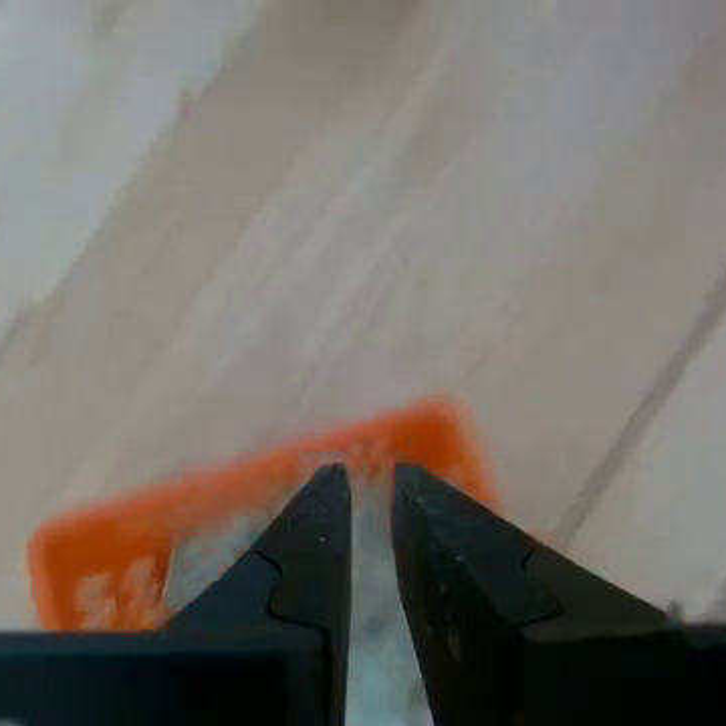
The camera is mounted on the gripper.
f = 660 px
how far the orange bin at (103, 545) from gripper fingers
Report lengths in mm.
Around 96 mm.

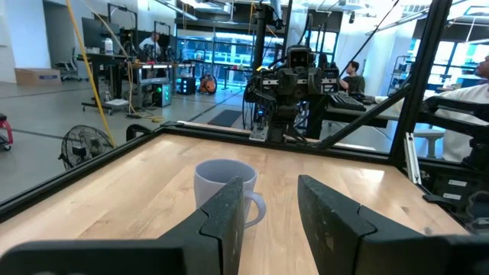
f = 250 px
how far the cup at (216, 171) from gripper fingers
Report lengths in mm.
Around 284 mm.

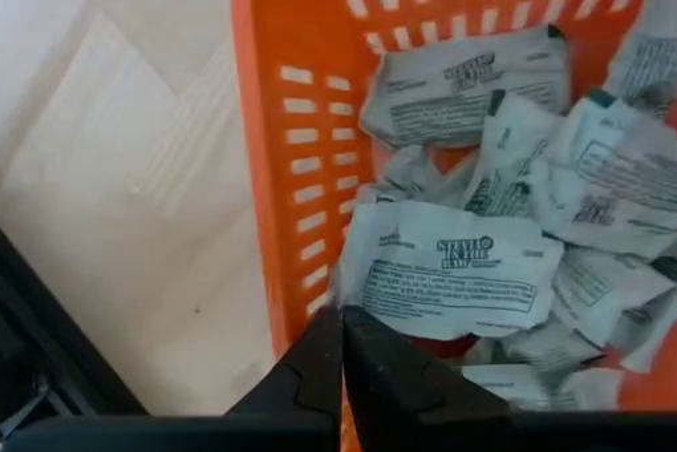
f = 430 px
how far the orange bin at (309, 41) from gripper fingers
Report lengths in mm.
Around 69 mm.

